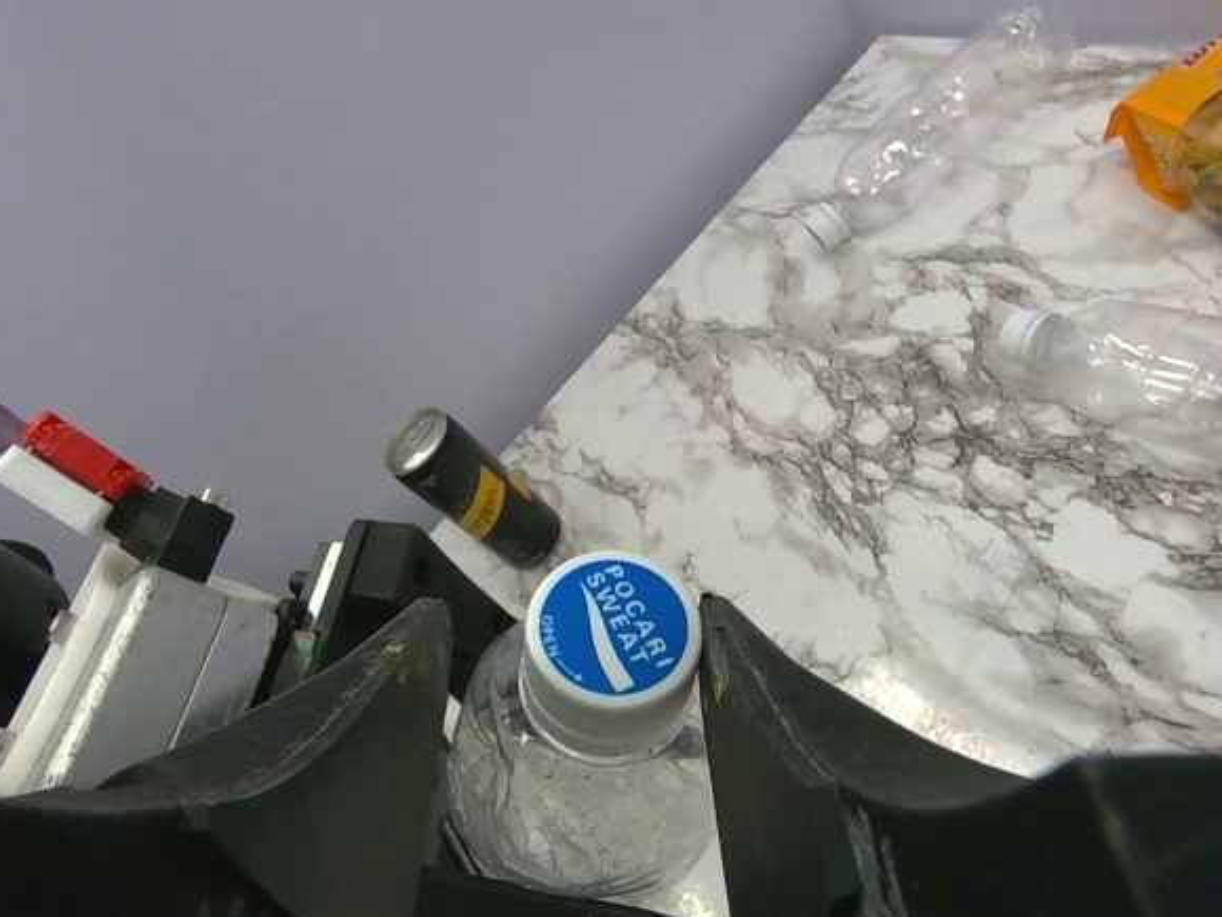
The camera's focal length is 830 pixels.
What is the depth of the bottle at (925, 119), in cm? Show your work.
Actual size ≈ 6.2 cm
Endpoints: (904, 97), (961, 156)
Size in pixels = √((961 - 904)² + (156 - 97)²) = 82 px
Distance = focal length × actual size / size in pixels = 830 × 6.2 / 82 = 62.8 cm
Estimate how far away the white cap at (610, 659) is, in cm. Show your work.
Actual size ≈ 3.5 cm
Endpoints: (603, 760), (619, 552)
Size in pixels = √((619 - 603)² + (760 - 552)²) = 209 px
Distance = focal length × actual size / size in pixels = 830 × 3.5 / 209 = 13.9 cm
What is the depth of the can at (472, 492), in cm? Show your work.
Actual size ≈ 5.2 cm
Endpoints: (451, 518), (498, 461)
Size in pixels = √((498 - 451)² + (518 - 461)²) = 74 px
Distance = focal length × actual size / size in pixels = 830 × 5.2 / 74 = 58.3 cm
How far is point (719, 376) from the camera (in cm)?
64.5
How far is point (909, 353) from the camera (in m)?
0.555
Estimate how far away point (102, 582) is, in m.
0.136
